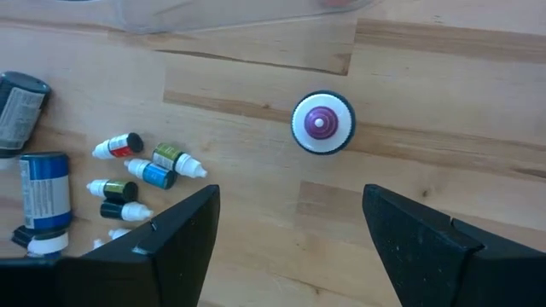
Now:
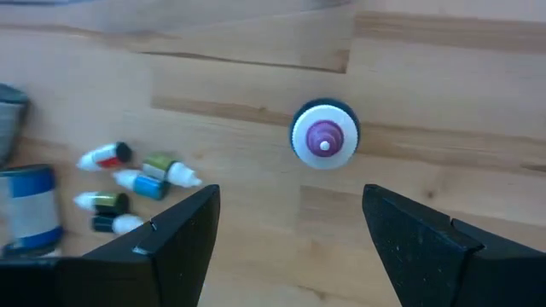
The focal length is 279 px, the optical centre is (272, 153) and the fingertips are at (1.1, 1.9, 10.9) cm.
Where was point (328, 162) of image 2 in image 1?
[323, 145]
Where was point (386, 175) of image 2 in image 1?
[382, 173]
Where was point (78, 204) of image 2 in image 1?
[90, 190]
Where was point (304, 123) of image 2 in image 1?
[304, 108]
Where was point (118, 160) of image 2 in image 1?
[130, 150]
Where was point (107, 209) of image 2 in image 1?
[116, 196]
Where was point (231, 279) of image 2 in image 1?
[230, 271]
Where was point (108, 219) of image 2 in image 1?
[117, 206]
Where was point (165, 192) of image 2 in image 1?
[171, 182]
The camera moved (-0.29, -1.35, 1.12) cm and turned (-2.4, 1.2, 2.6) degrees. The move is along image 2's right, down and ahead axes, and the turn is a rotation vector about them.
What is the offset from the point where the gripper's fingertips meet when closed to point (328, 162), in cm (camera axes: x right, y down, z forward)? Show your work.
In image 1: (323, 145)
Lens distortion: small
With the camera's turn undone = (323, 145) rotated by (2.4, -1.2, -2.6) degrees = (316, 131)
Disparity in y = 131 - 162 = -31 px
Pixels from centre = 131 - 153 = -22 px
Depth = (focal length * move down - pixels from centre * move ahead) / disparity = (279 * (-1.35) - (-22) * 1.12) / (-31) = (-376.65 - (-24.64)) / (-31) = -352.01 / (-31) = 11.4 cm
Right of the camera = (x - centre x) * depth / focal length = (328 - 272) * 11.4 / 279 = 2.3 cm
Down from the camera = (y - centre y) * depth / focal length = (162 - 153) * 11.4 / 279 = 0.4 cm
Offset = (right, down, depth) - fingertips = (2.3, 0.4, 11.4) - (1.1, 1.9, 10.9) = (1.2, -1.5, 0.5) cm
Would closing now pinch that exact spot? maybe
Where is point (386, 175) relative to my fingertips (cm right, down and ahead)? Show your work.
In image 1: (382, 173)
Lens distortion: small
With the camera's turn undone = (382, 173) rotated by (2.4, -1.2, -2.6) degrees = (376, 156)
Disparity in y = 156 - 175 = -19 px
Pixels from centre = 156 - 153 = 3 px
Depth = (focal length * move down - pixels from centre * move ahead) / disparity = (279 * (-1.35) - 3 * 1.12) / (-19) = (-376.65 - 3.36) / (-19) = -380.01 / (-19) = 20.0 cm
Right of the camera = (x - centre x) * depth / focal length = (386 - 272) * 20.0 / 279 = 8.2 cm
Down from the camera = (y - centre y) * depth / focal length = (175 - 153) * 20.0 / 279 = 1.6 cm
Offset = (right, down, depth) - fingertips = (8.2, 1.6, 20.0) - (1.1, 1.9, 10.9) = (7.1, -0.3, 9.1) cm
Would closing now pinch that exact spot? no
